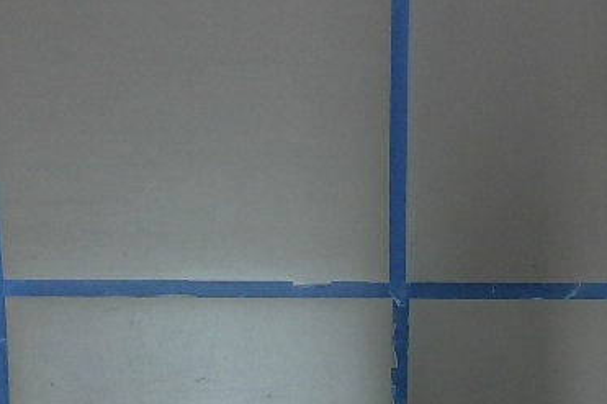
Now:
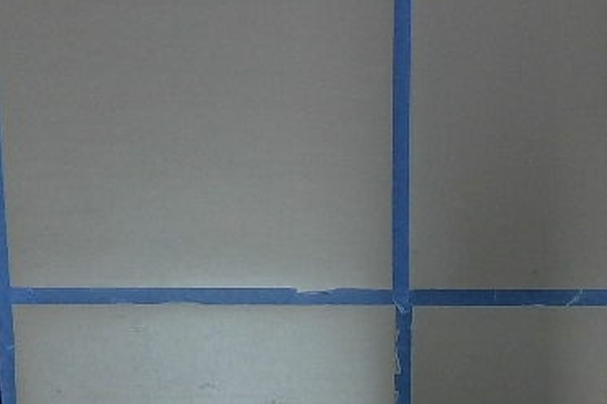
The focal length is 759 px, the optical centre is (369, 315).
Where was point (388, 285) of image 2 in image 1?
[385, 278]
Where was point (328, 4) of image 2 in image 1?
out of view
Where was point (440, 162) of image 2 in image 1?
[439, 154]
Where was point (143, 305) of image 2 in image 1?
[137, 297]
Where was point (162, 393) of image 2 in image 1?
[157, 387]
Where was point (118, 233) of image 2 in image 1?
[112, 224]
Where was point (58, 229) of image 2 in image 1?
[51, 221]
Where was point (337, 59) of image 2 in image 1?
[335, 49]
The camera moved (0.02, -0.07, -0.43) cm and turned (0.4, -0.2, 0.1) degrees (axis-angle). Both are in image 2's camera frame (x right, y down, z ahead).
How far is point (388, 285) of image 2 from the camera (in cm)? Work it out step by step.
In image 1: (385, 278)
Lens distortion: small
Without the rotation = (385, 278) rotated by (-0.4, 0.2, -0.1) degrees = (388, 283)
Disparity in y = 283 − 285 = -2 px, too small to triangulate
Depth ≈ 45.3 cm
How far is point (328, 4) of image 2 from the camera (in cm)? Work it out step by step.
In image 1: out of view, so can't triangulate
Depth ≈ 43.3 cm
